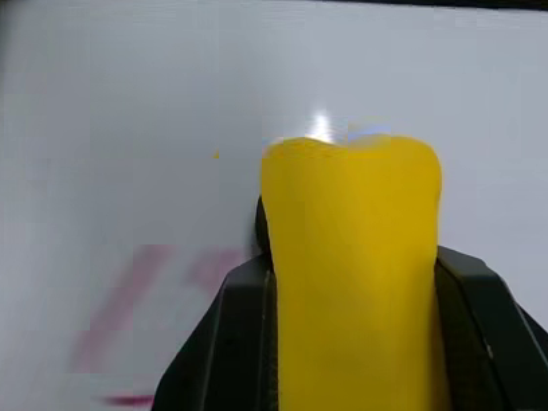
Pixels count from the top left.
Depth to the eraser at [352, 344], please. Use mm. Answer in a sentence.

Along the camera's viewing axis, the eraser at [352, 344] is 82 millimetres out.

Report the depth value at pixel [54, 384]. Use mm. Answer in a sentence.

Looking through the camera, pixel [54, 384] is about 104 millimetres away.

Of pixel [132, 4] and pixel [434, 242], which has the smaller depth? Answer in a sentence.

Of pixel [132, 4] and pixel [434, 242], the camera is closer to pixel [434, 242].

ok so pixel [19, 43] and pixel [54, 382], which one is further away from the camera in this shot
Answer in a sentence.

Given pixel [19, 43] and pixel [54, 382], the farther one from the lens is pixel [19, 43].

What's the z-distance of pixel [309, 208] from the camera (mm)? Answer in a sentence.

Pixel [309, 208] appears at a camera distance of 92 millimetres.

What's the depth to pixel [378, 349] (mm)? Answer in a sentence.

From where the picture was taken, pixel [378, 349] is about 81 millimetres away.

